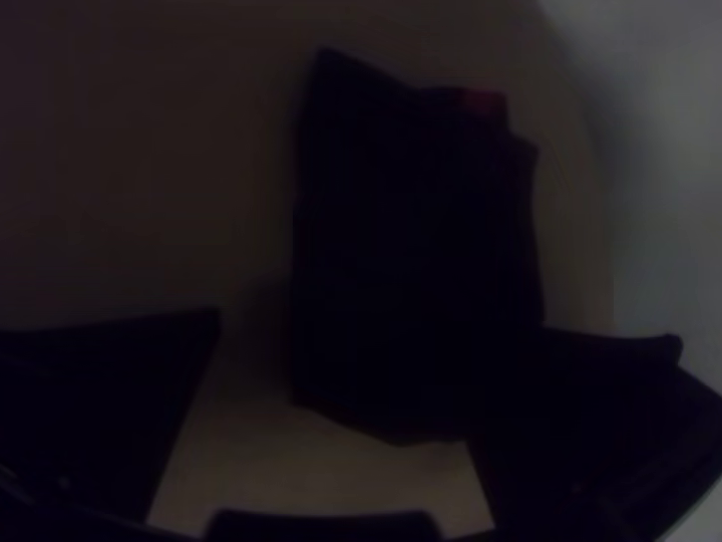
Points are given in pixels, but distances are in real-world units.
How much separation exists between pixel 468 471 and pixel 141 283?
0.759 feet

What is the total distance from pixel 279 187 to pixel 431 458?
0.582ft

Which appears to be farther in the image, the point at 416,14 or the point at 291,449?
the point at 416,14

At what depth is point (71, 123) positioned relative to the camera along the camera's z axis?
9.2 cm

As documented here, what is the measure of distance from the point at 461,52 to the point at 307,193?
0.206 meters

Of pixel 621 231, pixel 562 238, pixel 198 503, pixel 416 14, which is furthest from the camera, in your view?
pixel 621 231

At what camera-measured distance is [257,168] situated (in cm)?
13.9

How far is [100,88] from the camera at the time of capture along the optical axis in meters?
0.098

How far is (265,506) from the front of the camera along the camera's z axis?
0.131 metres

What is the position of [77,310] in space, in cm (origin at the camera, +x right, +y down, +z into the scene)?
(-10.4, 1.9, 9.6)

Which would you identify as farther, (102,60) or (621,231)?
(621,231)

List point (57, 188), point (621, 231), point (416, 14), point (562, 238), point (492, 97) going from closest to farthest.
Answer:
point (57, 188) → point (492, 97) → point (416, 14) → point (562, 238) → point (621, 231)

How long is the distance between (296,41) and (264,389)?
17.4 cm

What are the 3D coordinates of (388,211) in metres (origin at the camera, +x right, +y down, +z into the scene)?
(0.012, -0.025, 0.146)

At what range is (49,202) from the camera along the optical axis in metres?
0.089

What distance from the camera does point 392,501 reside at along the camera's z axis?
0.171 metres

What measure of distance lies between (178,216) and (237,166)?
3.3cm

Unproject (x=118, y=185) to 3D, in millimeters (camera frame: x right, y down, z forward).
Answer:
(-93, -31, 106)

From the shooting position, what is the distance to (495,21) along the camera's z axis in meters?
0.289

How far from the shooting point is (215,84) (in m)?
0.128

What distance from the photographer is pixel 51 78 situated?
8.4cm

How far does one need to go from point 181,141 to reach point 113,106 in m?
0.035

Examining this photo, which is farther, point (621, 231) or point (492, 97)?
point (621, 231)
